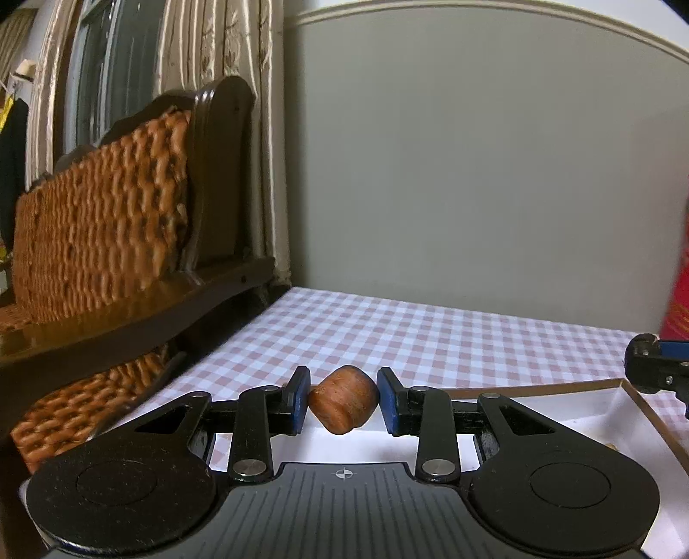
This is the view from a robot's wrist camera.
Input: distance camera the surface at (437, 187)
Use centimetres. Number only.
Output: 48.8
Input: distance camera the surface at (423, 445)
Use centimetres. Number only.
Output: 7.0
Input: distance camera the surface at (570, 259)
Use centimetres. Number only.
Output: 43.5
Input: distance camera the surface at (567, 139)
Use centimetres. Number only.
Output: 37.3
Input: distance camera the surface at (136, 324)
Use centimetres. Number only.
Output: 29.9
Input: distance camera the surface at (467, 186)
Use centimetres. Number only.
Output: 47.0
